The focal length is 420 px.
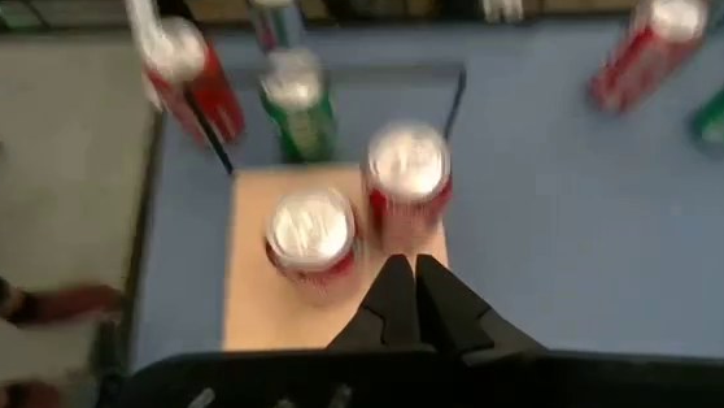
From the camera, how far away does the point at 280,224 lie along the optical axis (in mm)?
264

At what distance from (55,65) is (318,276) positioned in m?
1.712

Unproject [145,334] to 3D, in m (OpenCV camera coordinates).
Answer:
(-0.199, 0.120, 0.391)

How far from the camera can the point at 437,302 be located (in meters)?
0.077

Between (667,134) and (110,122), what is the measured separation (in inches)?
59.73

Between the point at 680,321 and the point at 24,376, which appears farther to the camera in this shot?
the point at 24,376

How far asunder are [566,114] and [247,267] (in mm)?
399

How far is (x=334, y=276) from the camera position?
0.269 meters

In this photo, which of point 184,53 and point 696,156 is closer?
point 184,53

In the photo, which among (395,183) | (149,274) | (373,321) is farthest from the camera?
(149,274)

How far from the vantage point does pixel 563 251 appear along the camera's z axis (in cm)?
42.3

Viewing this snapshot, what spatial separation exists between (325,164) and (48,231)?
1.203m

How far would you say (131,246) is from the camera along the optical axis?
42.6cm

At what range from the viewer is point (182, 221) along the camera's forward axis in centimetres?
43.6

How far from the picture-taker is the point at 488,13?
536 mm

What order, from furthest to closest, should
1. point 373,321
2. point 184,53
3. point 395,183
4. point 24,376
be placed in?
point 24,376 > point 184,53 > point 395,183 > point 373,321

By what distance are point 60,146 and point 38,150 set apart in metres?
0.066

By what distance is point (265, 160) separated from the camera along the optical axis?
465 millimetres

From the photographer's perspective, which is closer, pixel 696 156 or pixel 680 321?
pixel 680 321

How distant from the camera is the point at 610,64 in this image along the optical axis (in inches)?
17.94

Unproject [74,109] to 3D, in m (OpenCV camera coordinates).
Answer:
(-0.963, -0.315, 1.423)

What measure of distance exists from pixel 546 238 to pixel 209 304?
1.121 ft

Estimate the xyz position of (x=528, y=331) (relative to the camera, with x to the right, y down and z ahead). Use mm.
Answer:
(157, 120, 390)
